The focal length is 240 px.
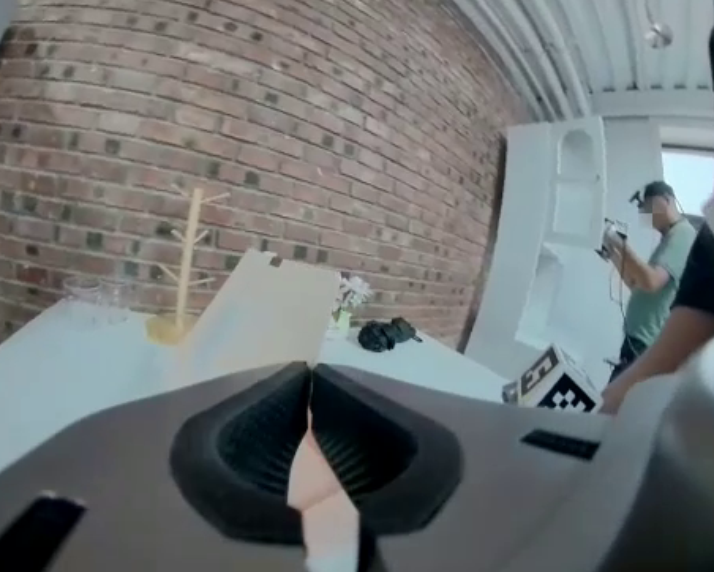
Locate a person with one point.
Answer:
[656, 270]

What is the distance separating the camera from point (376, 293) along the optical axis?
0.932 meters

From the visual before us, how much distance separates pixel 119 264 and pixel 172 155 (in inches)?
12.10

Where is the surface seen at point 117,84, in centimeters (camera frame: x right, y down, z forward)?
(-54.3, -46.6, 25.7)

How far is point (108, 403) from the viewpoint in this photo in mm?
224

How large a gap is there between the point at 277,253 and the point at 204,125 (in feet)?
1.316

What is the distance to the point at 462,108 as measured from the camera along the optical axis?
98.6 centimetres

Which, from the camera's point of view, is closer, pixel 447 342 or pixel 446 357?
pixel 446 357

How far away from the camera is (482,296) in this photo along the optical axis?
144.1 cm

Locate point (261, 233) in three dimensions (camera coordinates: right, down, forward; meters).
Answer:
(-0.260, -0.143, 0.605)

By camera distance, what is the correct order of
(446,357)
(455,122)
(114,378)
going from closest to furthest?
(114,378) < (446,357) < (455,122)

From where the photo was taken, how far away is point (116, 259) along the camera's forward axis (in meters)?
0.396

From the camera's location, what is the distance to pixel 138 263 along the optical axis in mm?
432

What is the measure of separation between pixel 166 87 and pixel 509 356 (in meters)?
1.780

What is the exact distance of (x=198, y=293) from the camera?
54.8 centimetres

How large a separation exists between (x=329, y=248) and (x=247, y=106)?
485 mm

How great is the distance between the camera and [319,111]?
0.593m

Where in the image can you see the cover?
(263, 312)

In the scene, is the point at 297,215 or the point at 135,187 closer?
the point at 135,187
